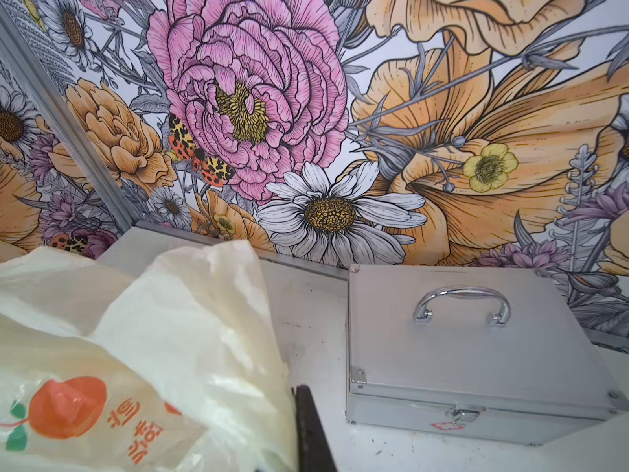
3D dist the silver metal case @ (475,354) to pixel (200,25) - 53.7 cm
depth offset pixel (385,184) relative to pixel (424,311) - 12.9 cm
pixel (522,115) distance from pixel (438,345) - 26.8 cm
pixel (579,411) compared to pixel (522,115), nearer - pixel (579,411)
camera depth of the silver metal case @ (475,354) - 29.5 cm
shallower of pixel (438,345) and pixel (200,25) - pixel (438,345)
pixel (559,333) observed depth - 30.9 cm
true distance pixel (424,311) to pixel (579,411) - 15.3 cm
